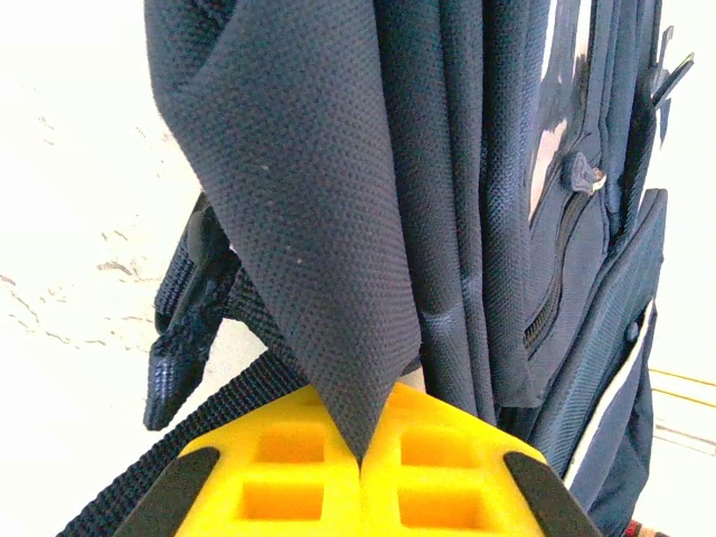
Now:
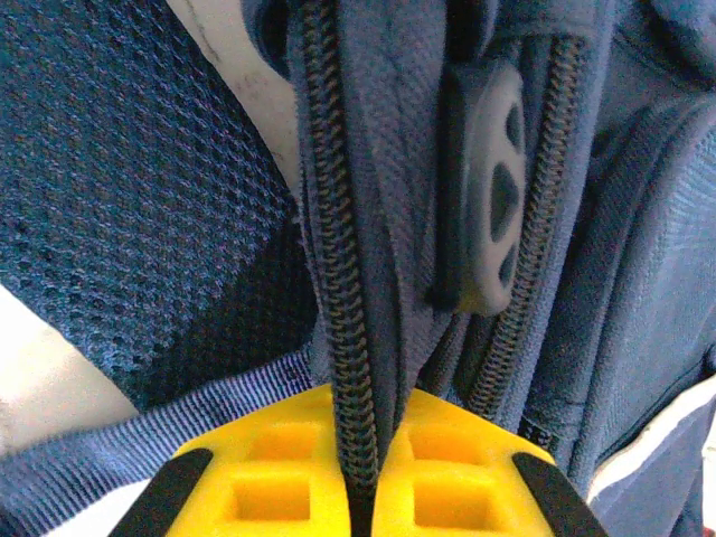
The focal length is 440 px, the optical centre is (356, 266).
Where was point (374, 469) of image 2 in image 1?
on the gripper
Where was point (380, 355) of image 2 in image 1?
moved
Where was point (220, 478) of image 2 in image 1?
on the gripper
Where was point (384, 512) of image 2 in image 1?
on the gripper
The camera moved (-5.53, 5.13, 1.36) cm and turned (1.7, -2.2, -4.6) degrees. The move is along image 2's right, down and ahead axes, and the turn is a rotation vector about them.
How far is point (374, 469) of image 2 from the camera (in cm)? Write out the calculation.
Match in image 1: it moves with the camera, so can't triangulate
Depth ≈ 5.9 cm
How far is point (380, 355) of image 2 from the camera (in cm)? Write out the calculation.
Match in image 1: it moved, so can't triangulate
Depth ≈ 6.2 cm
